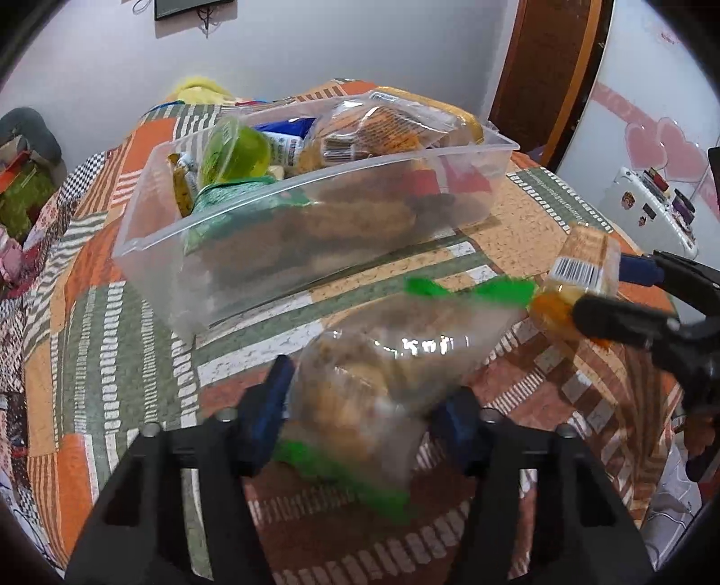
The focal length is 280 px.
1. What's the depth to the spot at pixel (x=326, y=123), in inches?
5.2 in, roughly.
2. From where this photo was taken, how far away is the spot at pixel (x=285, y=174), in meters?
0.184 m.
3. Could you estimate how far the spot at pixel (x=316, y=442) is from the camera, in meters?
Approximately 0.086 m.
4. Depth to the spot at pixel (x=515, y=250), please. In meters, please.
The spot at pixel (x=515, y=250) sits about 0.193 m away.
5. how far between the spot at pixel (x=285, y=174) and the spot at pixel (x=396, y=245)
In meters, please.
Around 0.096 m.
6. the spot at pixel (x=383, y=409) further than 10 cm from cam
No
